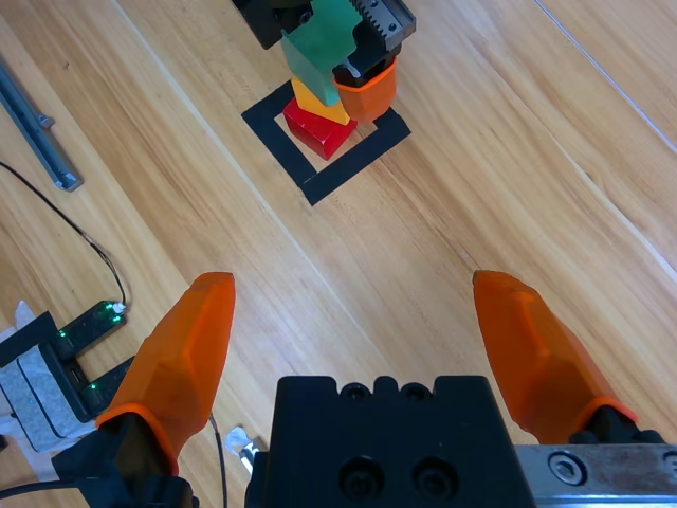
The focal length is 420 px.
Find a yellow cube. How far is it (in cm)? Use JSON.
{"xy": [307, 103], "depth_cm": 29.4}
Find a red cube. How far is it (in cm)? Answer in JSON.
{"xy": [323, 134], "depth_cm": 30.3}
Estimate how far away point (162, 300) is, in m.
0.338
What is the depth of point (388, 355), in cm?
32.3
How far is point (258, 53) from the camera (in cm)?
35.7
